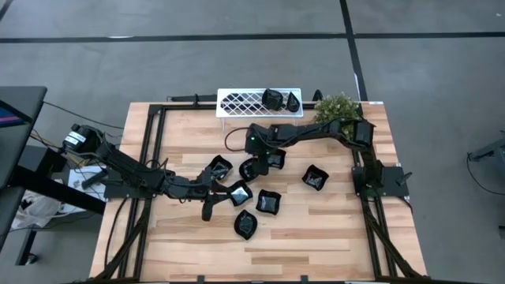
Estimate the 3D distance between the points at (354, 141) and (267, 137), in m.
0.292
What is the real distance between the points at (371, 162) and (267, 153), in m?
0.361
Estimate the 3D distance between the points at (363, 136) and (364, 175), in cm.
26.6
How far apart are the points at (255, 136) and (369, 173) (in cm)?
43.0
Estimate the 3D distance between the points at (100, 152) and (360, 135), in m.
0.747
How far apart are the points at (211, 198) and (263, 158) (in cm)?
26.6
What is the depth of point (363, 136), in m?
0.709
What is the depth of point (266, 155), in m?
0.981
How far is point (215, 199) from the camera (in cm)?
86.5
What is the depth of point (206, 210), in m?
0.828
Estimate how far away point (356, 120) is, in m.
0.747
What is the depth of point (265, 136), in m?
0.892
